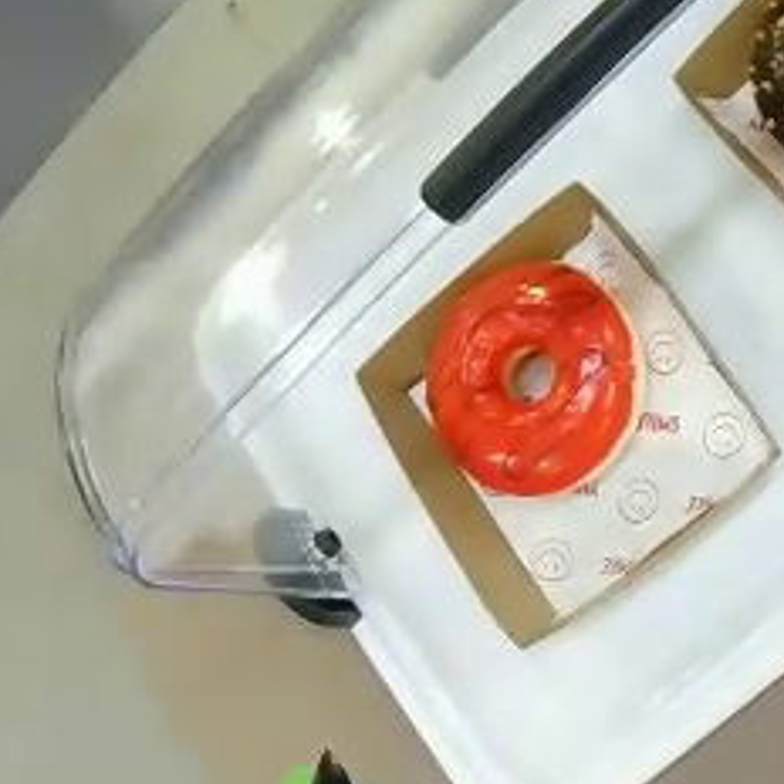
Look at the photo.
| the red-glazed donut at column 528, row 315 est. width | 8.6 cm |
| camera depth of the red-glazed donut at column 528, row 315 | 48.5 cm |
